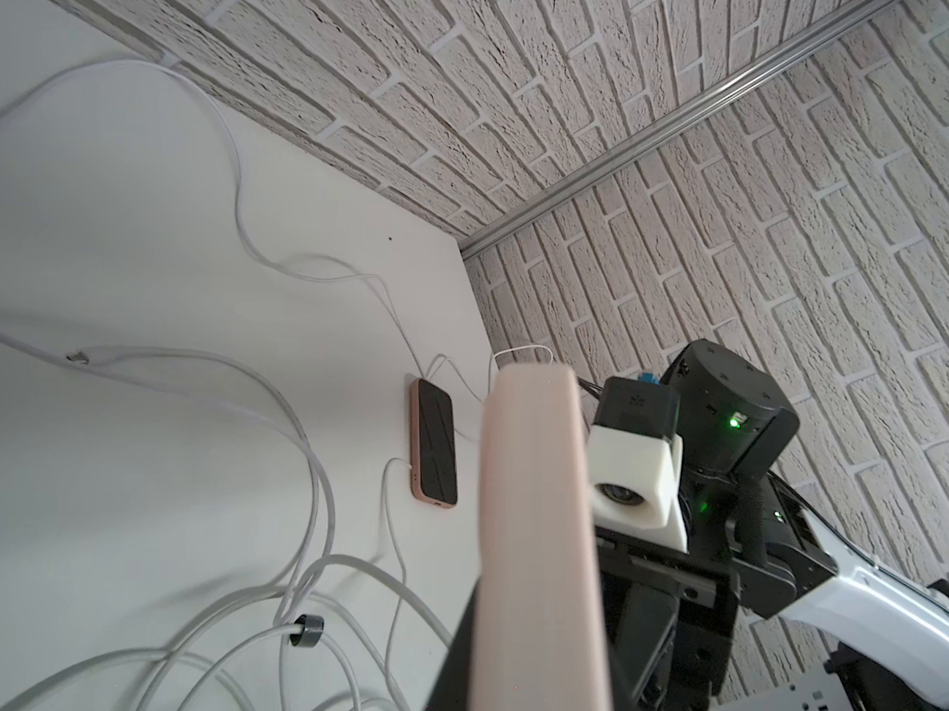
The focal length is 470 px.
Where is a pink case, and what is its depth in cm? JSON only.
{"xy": [553, 619], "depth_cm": 5.6}
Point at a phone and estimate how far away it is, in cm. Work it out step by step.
Pixel: (429, 401)
Edge pixels: (431, 384), (435, 504)
Span in pixels = sqrt((435 - 431)^2 + (504 - 384)^2) = 120 px
Real span: about 14.3 cm
Distance from the camera = focal length * real span / span in pixels = 470 * 14.3 / 120 = 56.0 cm
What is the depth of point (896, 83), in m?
0.717
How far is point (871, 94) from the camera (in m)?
0.728
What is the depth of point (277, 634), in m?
0.328
